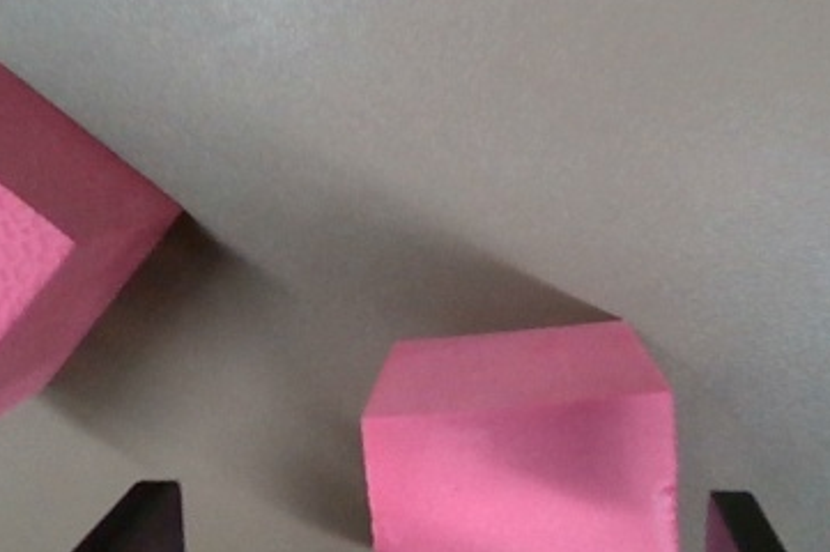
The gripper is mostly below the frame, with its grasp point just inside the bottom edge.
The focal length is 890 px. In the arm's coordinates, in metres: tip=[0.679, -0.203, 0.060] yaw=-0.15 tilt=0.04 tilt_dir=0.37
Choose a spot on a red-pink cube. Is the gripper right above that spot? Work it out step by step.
Red-pink cube: at (523, 454)
Spot straight below the gripper: (446, 523)
Offset right in the image ≈ 0.014 m
Offset up in the image ≈ 0.013 m
Image right, in the arm's axes = (cos(yaw), sin(yaw)) = (cos(-0.15), sin(-0.15)) = (0.989, -0.149)
Image up, in the arm's axes = (-sin(yaw), cos(yaw)) = (0.149, 0.989)
Move = offset right × image right + offset up × image up = 0.014 × (0.989, -0.149) + 0.013 × (0.149, 0.989) = (0.016, 0.011) m
Target = tip + move = (0.679, -0.203) + (0.016, 0.011) = (0.695, -0.192) m
Distance to move = √(0.016² + 0.011²) = 0.019 m
Lined up (within 0.02 m)? 0.019 < 0.02, so yes
